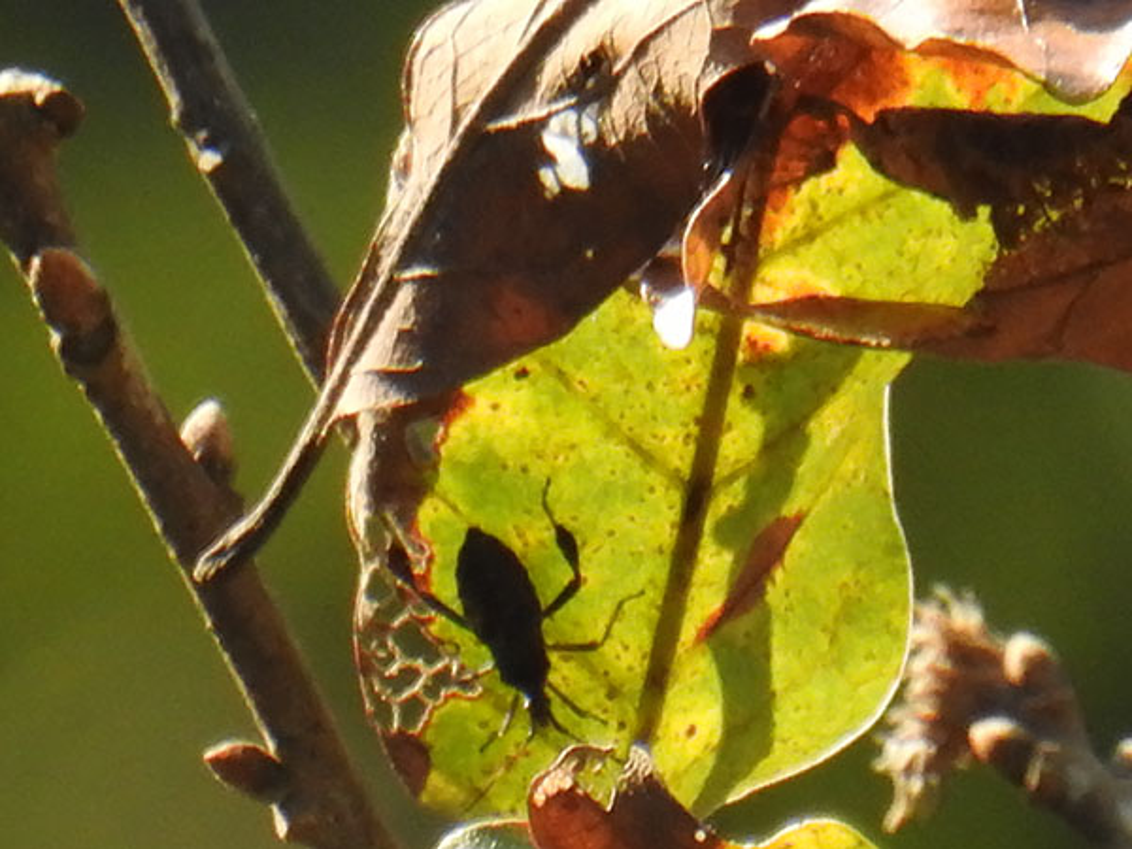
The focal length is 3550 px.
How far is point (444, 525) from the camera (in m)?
0.26
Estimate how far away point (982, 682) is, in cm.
28.8
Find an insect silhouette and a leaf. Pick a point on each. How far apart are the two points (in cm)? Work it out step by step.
Insect silhouette: pixel (517, 617), depth ≈ 25.4 cm
Leaf: pixel (742, 482), depth ≈ 24.7 cm
Difference across the image ≈ 1.9 cm
Depth difference = 25.4 − 24.7 = 0.7 cm
Total distance = √(difference across the image² + depth difference²) = √(1.9² + 0.7²) = 2.0 cm
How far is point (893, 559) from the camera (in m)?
0.25
